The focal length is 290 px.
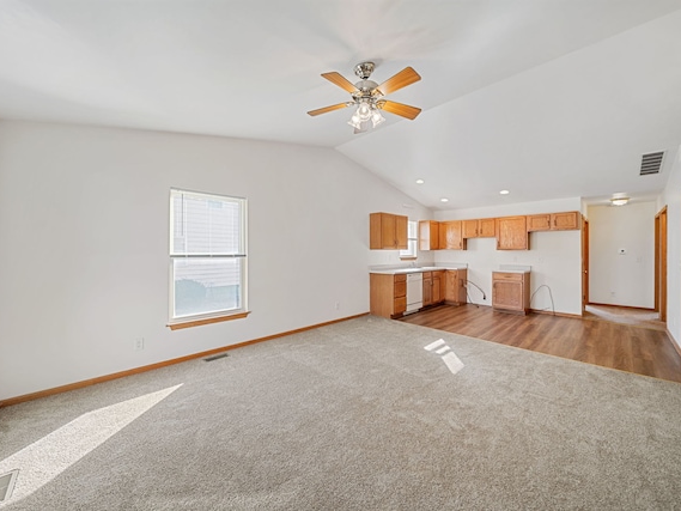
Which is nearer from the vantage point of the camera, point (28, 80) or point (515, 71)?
point (28, 80)

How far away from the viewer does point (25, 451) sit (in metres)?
2.06

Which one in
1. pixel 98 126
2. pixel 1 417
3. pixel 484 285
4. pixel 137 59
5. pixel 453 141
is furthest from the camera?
pixel 484 285

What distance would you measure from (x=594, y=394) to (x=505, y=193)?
443 centimetres

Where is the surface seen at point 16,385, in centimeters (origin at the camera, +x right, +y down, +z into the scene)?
(-291, 117, 273)

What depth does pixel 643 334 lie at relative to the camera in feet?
15.0

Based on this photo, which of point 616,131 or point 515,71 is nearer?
point 515,71

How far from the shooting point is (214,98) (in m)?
2.77

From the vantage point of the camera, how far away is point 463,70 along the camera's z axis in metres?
2.77

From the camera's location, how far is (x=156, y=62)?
6.89 feet

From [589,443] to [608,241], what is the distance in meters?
7.06

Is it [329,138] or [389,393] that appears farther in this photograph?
[329,138]

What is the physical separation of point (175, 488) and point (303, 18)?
2.92 meters

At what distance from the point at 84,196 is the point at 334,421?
127 inches

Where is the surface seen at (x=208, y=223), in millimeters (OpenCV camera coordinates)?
(-1737, -430, 3958)

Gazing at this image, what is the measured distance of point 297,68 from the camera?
2.42 m

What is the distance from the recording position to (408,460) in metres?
1.88

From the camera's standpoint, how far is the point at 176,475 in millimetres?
1804

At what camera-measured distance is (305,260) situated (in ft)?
16.3

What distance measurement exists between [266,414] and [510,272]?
5847mm

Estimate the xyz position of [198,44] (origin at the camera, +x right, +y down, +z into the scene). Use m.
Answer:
(-0.93, -1.39, 1.97)

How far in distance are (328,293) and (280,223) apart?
1.55m

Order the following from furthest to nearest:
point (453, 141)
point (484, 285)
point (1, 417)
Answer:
1. point (484, 285)
2. point (453, 141)
3. point (1, 417)
